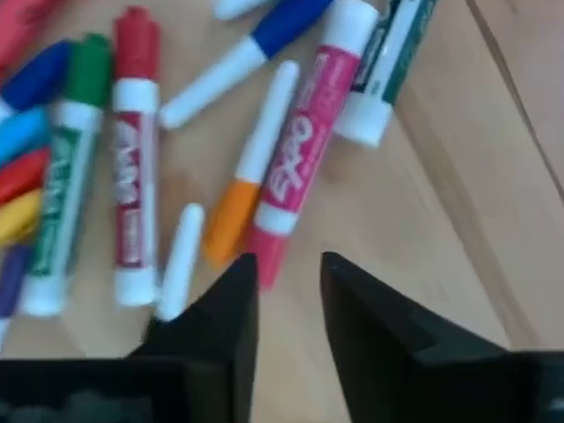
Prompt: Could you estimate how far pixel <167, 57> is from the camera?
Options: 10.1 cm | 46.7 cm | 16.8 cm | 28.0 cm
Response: 16.8 cm

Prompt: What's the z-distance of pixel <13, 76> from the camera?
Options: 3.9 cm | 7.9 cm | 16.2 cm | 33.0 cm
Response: 16.2 cm

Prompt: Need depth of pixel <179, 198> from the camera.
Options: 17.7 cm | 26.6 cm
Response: 17.7 cm

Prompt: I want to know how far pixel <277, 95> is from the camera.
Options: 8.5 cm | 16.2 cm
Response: 16.2 cm

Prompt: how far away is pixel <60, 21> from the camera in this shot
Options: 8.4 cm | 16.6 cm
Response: 16.6 cm

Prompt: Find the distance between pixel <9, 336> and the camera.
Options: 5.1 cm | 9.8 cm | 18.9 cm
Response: 18.9 cm

